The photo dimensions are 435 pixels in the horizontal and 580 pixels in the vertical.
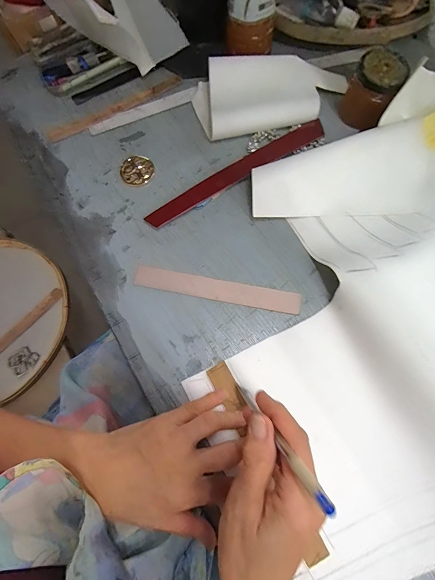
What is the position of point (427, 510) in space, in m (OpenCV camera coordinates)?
(0.190, 0.199, 0.277)

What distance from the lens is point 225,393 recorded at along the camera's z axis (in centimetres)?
31.7

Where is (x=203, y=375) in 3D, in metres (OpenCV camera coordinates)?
(-0.015, 0.092, 0.331)

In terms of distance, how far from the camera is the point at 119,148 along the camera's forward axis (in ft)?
1.383

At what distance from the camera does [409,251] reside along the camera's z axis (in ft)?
1.038

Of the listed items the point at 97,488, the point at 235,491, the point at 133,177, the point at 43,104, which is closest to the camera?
the point at 235,491

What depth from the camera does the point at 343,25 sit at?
1.376 ft

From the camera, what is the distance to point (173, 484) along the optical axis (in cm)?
25.6

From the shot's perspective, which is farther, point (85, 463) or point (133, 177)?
point (133, 177)

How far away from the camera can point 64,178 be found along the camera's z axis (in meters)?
0.415

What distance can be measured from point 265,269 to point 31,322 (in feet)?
1.552

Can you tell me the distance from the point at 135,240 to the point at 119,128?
0.178 metres

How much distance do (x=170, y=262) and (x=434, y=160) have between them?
33.7cm

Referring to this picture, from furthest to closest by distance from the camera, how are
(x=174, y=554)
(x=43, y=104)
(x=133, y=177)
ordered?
(x=43, y=104)
(x=133, y=177)
(x=174, y=554)

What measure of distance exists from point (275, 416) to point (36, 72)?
57.7 cm

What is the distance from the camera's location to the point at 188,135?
0.421m

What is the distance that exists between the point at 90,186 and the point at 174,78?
211 millimetres

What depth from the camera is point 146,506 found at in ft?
0.839

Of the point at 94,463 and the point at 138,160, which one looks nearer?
the point at 94,463

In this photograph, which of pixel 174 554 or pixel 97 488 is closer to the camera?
pixel 97 488

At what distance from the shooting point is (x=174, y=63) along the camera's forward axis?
17.79 inches

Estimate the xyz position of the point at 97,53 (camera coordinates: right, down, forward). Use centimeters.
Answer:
(-17.6, -34.6, 44.9)

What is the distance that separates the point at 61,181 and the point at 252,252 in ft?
0.908
